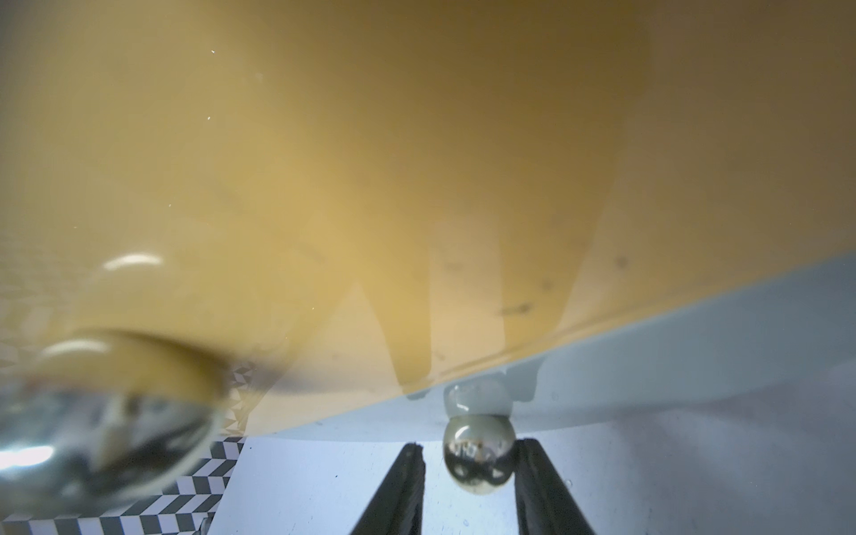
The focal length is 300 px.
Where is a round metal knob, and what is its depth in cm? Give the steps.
Position in the image: (474, 469)
Edge pixels: (443, 453), (513, 456)
Span in the image = √((513 - 443)² + (456 - 453)²) = 70 px
Actual span ≈ 1.9 cm
Depth = focal length · actual span / span in the image = 300 · 1.9 / 70 = 8.1 cm
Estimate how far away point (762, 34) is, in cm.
2.1
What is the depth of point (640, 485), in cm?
10.3
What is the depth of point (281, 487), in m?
0.285
